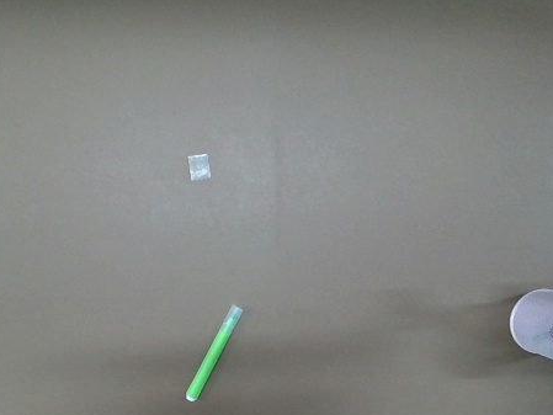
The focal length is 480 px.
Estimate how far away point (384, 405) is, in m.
0.595
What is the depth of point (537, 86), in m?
0.555
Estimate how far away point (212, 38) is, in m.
0.556
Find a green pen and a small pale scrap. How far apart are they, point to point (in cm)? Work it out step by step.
Green pen: at (201, 378), depth ≈ 58.5 cm
Small pale scrap: at (198, 163), depth ≈ 57.0 cm
Offset in the image plane ≈ 26.0 cm
Depth offset = 58.5 - 57.0 = 1.5 cm
Total distance = √(offset in the image plane² + depth offset²) = √(26.0² + 1.5²) = 26.0 cm
